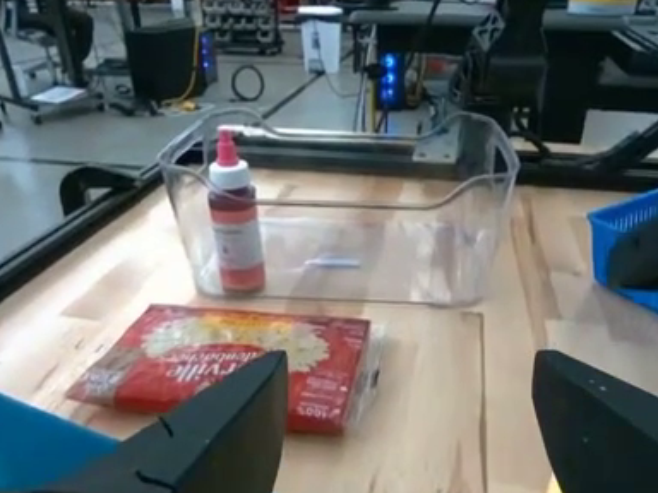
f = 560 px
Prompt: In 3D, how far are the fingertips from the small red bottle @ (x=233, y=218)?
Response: 29.7 cm

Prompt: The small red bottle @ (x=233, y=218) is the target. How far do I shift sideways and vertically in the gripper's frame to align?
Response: left by 10.1 cm, down by 3.9 cm

